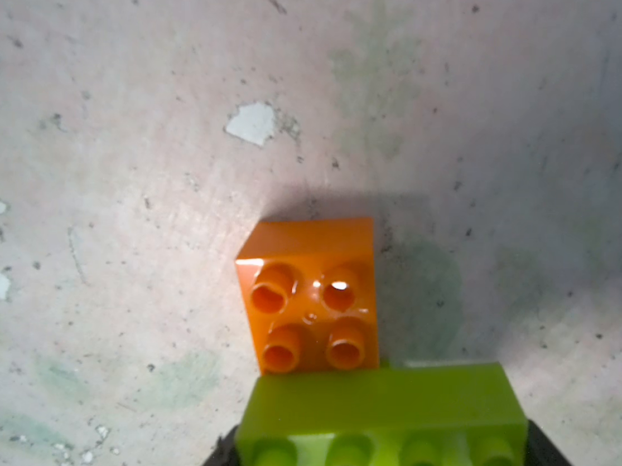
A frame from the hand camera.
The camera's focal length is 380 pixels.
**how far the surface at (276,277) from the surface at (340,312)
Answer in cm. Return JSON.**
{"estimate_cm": 1.6}

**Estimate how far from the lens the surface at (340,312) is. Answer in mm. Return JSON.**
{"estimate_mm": 88}

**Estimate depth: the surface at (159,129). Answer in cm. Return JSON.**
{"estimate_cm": 10.2}

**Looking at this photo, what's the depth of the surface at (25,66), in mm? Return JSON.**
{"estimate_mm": 101}

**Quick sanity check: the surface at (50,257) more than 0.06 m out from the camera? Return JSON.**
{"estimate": true}

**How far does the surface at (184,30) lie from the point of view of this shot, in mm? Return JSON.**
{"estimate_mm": 91}

